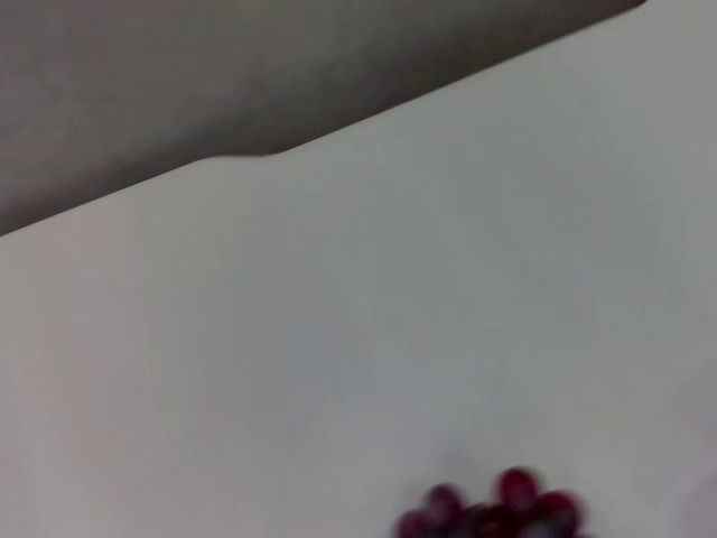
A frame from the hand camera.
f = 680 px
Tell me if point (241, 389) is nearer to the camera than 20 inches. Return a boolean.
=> True
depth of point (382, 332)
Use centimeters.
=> Around 37.1 centimeters.
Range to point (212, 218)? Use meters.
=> Around 0.435 meters.
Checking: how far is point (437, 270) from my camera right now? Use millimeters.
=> Around 390 millimeters.
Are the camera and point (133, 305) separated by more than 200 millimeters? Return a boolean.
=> True
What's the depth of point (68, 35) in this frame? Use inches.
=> Around 15.2 inches.
